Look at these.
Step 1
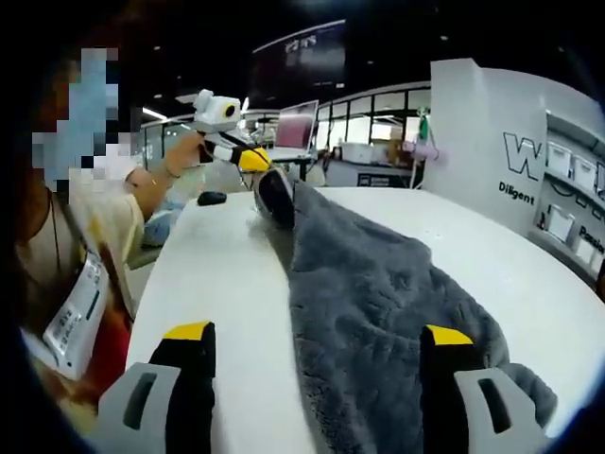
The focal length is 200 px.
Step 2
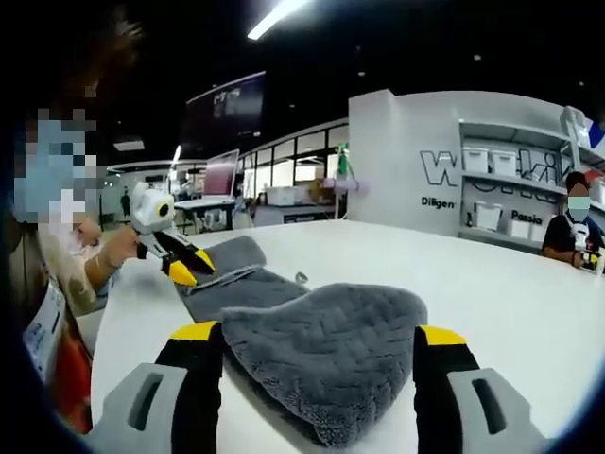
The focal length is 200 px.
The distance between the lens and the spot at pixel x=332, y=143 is 393.8 cm.
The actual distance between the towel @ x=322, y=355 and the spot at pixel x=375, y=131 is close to 305.3 cm.
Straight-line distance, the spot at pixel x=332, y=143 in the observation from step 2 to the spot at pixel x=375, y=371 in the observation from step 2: 436.4 cm.
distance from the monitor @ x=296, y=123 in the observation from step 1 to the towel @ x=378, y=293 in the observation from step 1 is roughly 85.0 cm
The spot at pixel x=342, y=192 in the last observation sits 265.6 cm from the camera.
